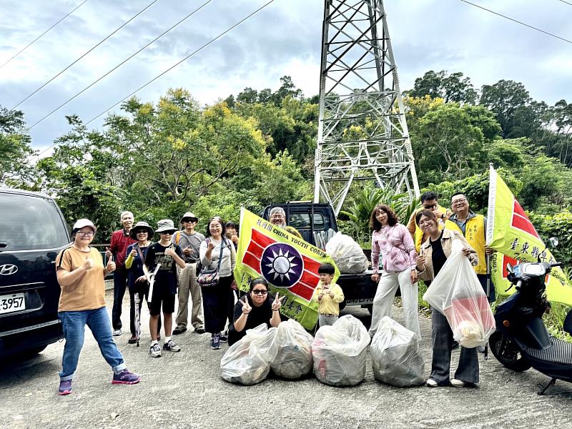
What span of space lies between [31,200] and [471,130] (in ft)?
97.2

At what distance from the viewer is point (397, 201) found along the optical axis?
1198cm

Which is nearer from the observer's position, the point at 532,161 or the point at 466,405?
the point at 466,405

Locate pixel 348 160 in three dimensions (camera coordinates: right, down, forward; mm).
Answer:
(2423, -2091, 16562)

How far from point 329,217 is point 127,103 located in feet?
37.5

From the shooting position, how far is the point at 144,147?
15688 millimetres

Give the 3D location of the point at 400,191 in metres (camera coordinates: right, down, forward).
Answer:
(4.43, -0.87, 16.61)

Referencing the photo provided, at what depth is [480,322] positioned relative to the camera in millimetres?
3518

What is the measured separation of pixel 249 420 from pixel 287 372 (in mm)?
821

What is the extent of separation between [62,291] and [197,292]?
236 centimetres

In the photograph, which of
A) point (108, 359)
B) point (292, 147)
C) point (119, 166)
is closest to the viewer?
point (108, 359)

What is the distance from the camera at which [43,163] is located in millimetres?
12719

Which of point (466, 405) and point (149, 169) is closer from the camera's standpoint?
point (466, 405)

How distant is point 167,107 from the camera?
54.4 feet

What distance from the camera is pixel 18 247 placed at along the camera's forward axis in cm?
395

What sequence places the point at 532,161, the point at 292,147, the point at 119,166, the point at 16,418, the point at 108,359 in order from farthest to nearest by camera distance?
the point at 292,147 > the point at 532,161 > the point at 119,166 > the point at 108,359 > the point at 16,418

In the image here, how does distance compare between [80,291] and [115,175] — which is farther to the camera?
[115,175]

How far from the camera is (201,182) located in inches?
692

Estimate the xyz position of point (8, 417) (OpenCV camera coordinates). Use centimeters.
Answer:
(-216, 158, 333)

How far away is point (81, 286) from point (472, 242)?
12.8 feet

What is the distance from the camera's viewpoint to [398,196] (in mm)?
12398

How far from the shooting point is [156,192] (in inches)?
652

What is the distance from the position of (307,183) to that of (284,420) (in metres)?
23.6
